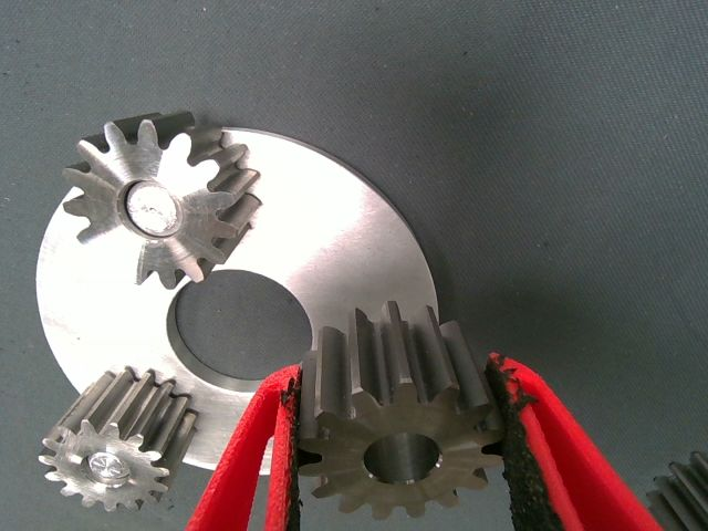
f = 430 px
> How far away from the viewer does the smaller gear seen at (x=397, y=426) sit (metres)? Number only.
0.08
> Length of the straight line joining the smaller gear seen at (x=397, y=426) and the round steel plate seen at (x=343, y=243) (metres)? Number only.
0.07
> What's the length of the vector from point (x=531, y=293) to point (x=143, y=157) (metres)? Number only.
0.13
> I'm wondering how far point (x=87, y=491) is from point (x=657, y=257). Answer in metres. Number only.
0.21
